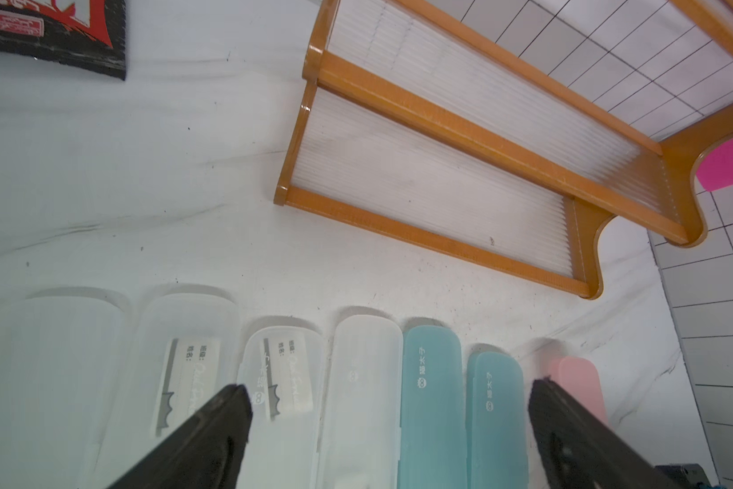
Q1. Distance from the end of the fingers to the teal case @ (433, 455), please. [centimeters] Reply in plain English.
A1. Straight-line range from the fingertips to the teal case @ (433, 455): 28.2 centimetres.

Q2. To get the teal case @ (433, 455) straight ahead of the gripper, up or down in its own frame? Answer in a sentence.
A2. In the gripper frame, the vertical direction toward the teal case @ (433, 455) is down.

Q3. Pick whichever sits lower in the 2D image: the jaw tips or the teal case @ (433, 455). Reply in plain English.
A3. The teal case @ (433, 455) is lower in the 2D image.

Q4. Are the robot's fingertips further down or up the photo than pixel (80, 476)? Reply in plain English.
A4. In the photo, the robot's fingertips appear further up.

